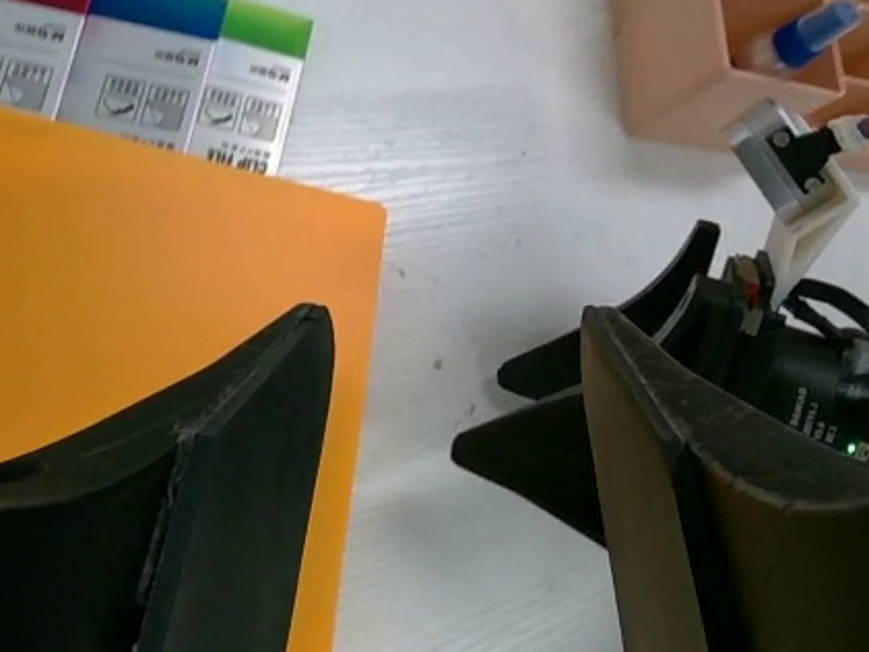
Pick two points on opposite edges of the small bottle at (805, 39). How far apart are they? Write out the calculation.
Physical size ≈ 6.0 cm
Edge pixels: (747, 68), (860, 13)
Apparent size = √((860 − 747)² + (68 − 13)²) = 126 px
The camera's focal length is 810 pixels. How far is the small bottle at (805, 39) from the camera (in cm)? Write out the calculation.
Depth = focal length × physical size ÷ apparent size = 810 × 6.0 ÷ 126 = 38.6 cm
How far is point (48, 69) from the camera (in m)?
0.31
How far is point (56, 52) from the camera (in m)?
0.32
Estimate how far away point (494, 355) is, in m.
0.40
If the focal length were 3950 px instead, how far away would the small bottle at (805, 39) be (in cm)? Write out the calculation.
Depth = focal length × physical size ÷ apparent size = 3950 × 6.0 ÷ 126 = 188.1 cm
